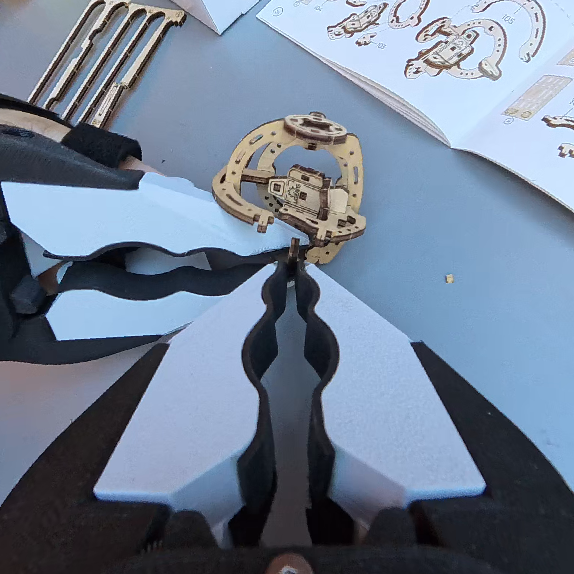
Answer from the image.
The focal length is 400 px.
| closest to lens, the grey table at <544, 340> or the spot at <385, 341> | spot at <385, 341> |
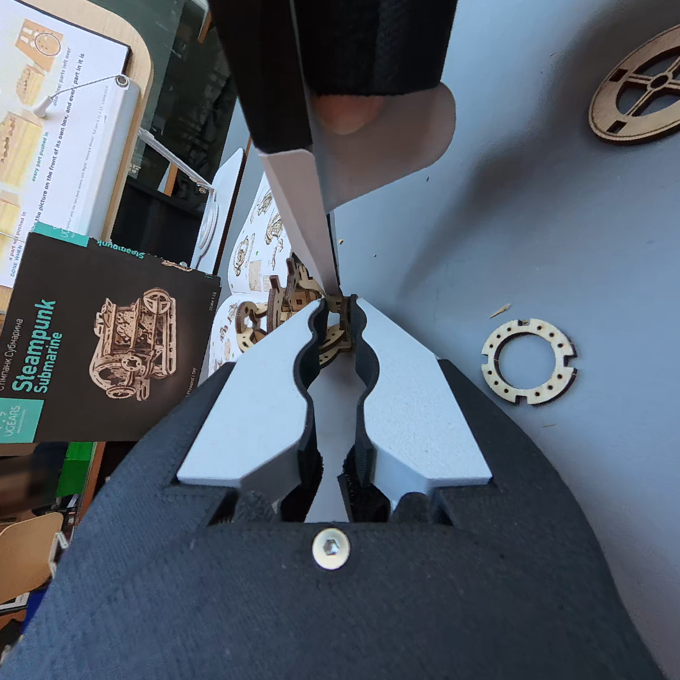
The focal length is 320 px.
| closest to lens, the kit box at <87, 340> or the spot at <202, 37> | kit box at <87, 340> |
